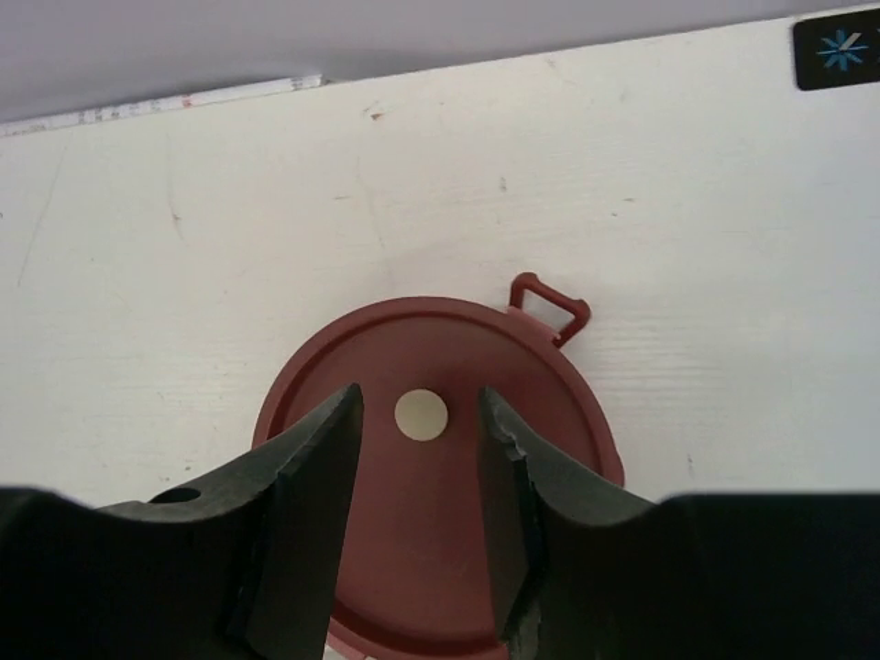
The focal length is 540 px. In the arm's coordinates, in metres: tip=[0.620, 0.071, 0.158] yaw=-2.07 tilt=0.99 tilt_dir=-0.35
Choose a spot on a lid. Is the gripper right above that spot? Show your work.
Lid: at (414, 598)
Going straight down, the gripper lands at: (462, 393)
Error right in the picture ≈ -0.021 m
Error up in the picture ≈ -0.083 m
Picture right, in the arm's axes = (cos(yaw), sin(yaw)) = (cos(-2.07), sin(-2.07)) = (-0.479, -0.878)
Picture up, in the arm's axes = (-sin(yaw), cos(yaw)) = (0.878, -0.479)
Move = error right · picture right + error up · picture up = -0.021 · (-0.479, -0.878) + (-0.083) · (0.878, -0.479) = (-0.063, 0.058) m
New position = tip + move = (0.620, 0.071) + (-0.063, 0.058) = (0.557, 0.129) m
Length of the move = √((-0.063)² + 0.058²) = 0.086 m
Lined up (within 0.02 m)? 0.086 ≥ 0.02, so no
